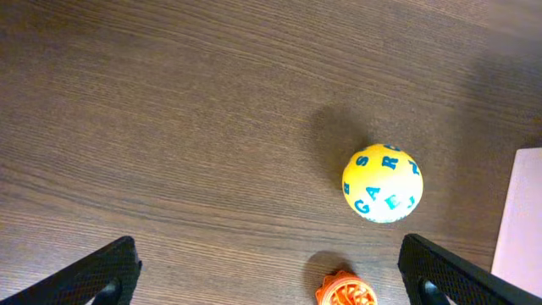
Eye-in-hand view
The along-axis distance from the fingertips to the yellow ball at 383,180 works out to 0.110 meters.
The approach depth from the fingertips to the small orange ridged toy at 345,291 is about 0.093 meters.
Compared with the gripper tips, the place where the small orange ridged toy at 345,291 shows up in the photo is lower.
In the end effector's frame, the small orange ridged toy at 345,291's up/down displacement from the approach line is 0.143 meters down.
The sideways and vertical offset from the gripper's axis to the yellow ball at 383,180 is 0.086 meters right and 0.040 meters down.
